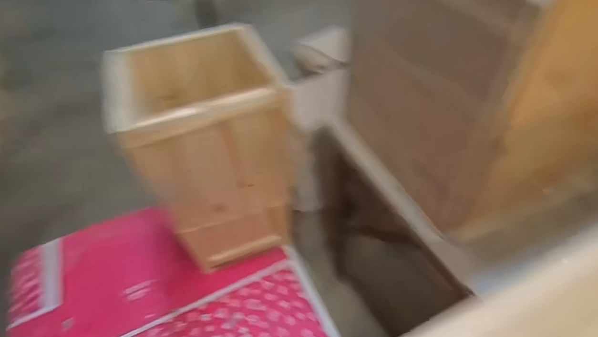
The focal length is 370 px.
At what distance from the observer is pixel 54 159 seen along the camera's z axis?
6.112 feet

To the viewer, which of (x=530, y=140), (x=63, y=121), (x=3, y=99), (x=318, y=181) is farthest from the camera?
(x=63, y=121)

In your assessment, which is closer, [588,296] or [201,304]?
[588,296]

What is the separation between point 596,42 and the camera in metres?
0.375

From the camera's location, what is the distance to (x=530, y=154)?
533mm

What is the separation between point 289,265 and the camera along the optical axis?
33.52 inches

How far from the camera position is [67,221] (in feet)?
6.155

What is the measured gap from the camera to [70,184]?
1.907m

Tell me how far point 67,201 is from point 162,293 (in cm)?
135.0

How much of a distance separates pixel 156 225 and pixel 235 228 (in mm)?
286

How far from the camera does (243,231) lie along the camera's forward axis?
30.30 inches

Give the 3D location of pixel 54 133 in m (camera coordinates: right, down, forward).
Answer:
(-1.250, -0.176, 1.870)

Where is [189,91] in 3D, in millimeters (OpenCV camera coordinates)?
(-227, -159, 756)

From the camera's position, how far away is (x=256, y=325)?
2.479 ft

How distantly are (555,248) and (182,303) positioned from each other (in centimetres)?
76.1

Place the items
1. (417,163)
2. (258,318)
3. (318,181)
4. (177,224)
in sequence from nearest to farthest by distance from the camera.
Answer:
(417,163), (177,224), (258,318), (318,181)

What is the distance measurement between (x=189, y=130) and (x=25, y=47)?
181.1cm

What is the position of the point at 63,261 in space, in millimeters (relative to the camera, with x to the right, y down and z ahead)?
(-551, 218, 858)

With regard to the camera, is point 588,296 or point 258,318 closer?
point 588,296

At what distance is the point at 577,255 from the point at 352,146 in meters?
0.398

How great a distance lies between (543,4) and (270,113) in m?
0.417

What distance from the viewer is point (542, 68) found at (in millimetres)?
377

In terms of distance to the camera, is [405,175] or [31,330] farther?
[31,330]
